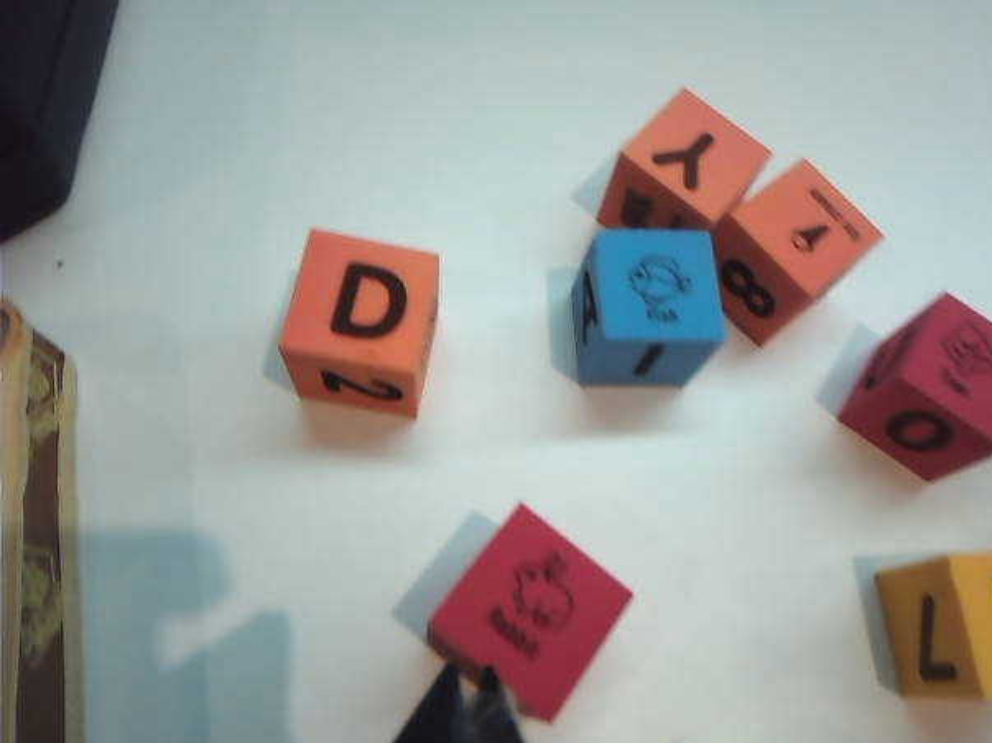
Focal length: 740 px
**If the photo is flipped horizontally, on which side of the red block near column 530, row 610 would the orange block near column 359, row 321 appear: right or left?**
right

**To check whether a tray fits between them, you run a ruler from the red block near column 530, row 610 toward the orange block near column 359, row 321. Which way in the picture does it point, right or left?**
left

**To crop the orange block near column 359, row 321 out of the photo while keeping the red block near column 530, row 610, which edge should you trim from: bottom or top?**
top

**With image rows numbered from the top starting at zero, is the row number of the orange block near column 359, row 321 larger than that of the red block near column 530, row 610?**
no

